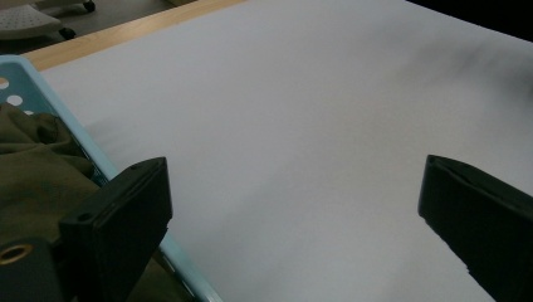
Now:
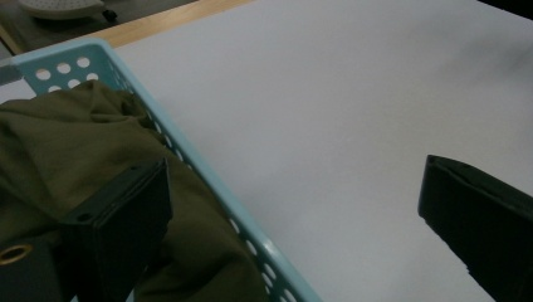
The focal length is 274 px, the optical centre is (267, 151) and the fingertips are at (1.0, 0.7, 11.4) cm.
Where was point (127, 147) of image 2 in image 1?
[24, 183]
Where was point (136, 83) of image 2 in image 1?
[59, 105]
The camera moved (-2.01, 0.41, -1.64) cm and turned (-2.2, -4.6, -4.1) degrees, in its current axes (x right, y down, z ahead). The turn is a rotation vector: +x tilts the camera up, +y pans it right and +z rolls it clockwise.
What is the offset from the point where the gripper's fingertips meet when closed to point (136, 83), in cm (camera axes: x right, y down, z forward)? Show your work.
In image 1: (59, 105)
Lens distortion: small
Without the rotation = (59, 105) rotated by (2.2, 4.6, 4.1) degrees = (94, 84)
Shift in x = 94 - 136 = -42 px
Pixels from centre = 94 - 267 = -173 px
Depth = (focal length × move right - pixels from centre × move ahead) / shift = (274 × (-2.01) - (-173) × (-1.64)) / (-42) = (-550.74 - 283.72) / (-42) = -834.46 / (-42) = 19.9 cm
Right of the camera = (x - centre x) × depth / focal length = (136 - 267) × 19.9 / 274 = -9.5 cm
Down from the camera = (y - centre y) × depth / focal length = (83 - 151) × 19.9 / 274 = -4.9 cm
Offset = (right, down, depth) - fingertips = (-9.5, -4.9, 19.9) - (1.0, 0.7, 11.4) = (-10.5, -5.6, 8.5) cm
Is that point where the fingertips would close? no
